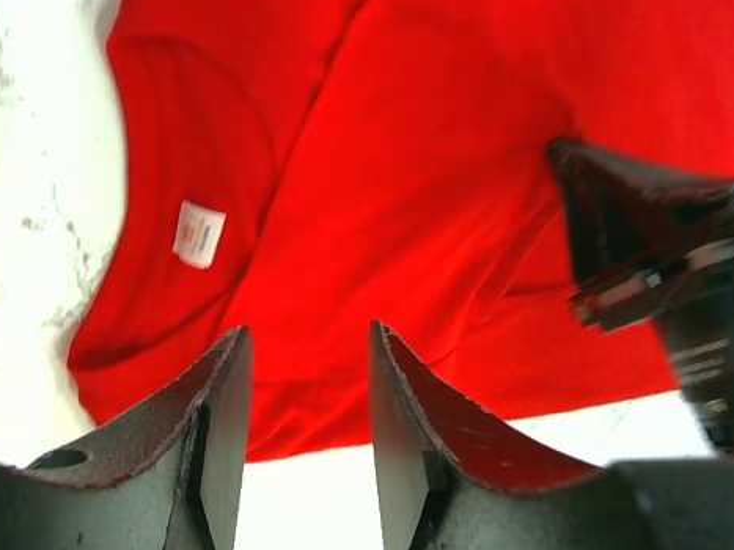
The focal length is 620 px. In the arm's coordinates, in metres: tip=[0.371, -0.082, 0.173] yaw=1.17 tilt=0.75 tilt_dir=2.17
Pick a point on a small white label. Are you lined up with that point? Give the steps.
Small white label: pixel (198, 231)
Going straight down, the gripper lands at: (153, 223)
Offset right in the picture ≈ 0.021 m
Offset up in the picture ≈ -0.006 m
Picture right, in the arm's axes = (cos(yaw), sin(yaw)) = (cos(1.17), sin(1.17)) = (0.390, 0.921)
Picture up, in the arm's axes = (-sin(yaw), cos(yaw)) = (-0.921, 0.390)
Move = offset right · picture right + offset up · picture up = 0.021 · (0.390, 0.921) + (-0.006) · (-0.921, 0.390) = (0.014, 0.017) m
Target = tip + move = (0.371, -0.082) + (0.014, 0.017) = (0.385, -0.065) m
Length of the move = √(0.014² + 0.017²) = 0.022 m
Lined up (within 0.02 m)? 0.022 ≥ 0.02, so no
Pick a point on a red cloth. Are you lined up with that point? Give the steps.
Red cloth: pixel (352, 66)
Going straight down, the gripper lands at: (153, 223)
Offset right in the picture ≈ 0.107 m
Offset up in the picture ≈ 0.071 m
Picture right, in the arm's axes = (cos(yaw), sin(yaw)) = (cos(1.17), sin(1.17)) = (0.390, 0.921)
Picture up, in the arm's axes = (-sin(yaw), cos(yaw)) = (-0.921, 0.390)
Move = offset right · picture right + offset up · picture up = 0.107 · (0.390, 0.921) + 0.071 · (-0.921, 0.390) = (-0.024, 0.126) m
Target = tip + move = (0.371, -0.082) + (-0.024, 0.126) = (0.347, 0.044) m
Length of the move = √((-0.024)² + 0.126²) = 0.128 m
Lined up (within 0.02 m)? 0.128 ≥ 0.02, so no
